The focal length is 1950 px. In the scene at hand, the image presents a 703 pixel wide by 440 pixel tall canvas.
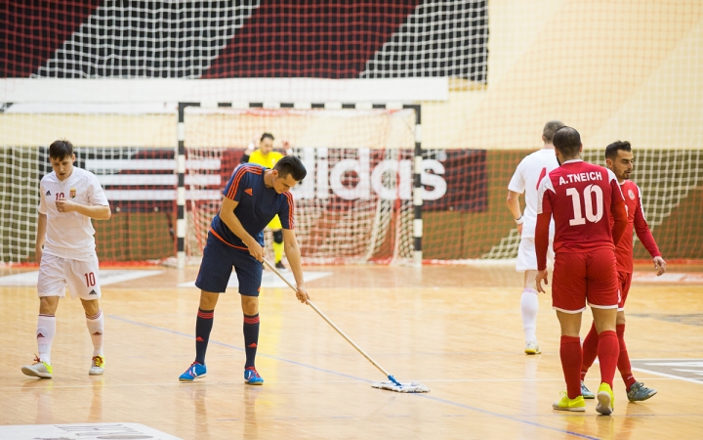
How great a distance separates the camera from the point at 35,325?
68.0ft

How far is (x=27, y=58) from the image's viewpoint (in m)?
42.0

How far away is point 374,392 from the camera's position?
1356 cm

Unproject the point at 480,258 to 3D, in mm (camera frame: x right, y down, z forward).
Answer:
(2664, 794, 40187)

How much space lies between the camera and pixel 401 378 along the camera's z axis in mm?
14672

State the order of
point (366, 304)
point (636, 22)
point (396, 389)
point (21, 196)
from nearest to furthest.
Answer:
point (396, 389) → point (366, 304) → point (21, 196) → point (636, 22)

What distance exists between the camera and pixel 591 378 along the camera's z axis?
14.9m

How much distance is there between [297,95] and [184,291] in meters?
16.0

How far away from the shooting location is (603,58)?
1702 inches

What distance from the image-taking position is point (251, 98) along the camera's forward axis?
42906 mm

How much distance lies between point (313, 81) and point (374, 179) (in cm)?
498

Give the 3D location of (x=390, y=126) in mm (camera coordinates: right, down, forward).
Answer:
(800, -1935, 40500)

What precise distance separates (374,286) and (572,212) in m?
17.8

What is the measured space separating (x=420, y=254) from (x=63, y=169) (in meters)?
22.9

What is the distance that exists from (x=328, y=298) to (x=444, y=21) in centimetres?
1787

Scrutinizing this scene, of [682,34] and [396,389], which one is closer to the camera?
[396,389]

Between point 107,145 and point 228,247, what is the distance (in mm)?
28854

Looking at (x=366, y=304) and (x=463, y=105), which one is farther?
(x=463, y=105)

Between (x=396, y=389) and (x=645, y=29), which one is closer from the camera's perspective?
(x=396, y=389)

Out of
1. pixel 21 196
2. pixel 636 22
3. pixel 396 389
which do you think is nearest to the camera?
pixel 396 389

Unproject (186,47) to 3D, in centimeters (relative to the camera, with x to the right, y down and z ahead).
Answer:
(-362, -377, 4272)

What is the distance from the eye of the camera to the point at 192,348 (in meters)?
17.7

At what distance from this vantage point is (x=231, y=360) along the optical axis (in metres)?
16.4
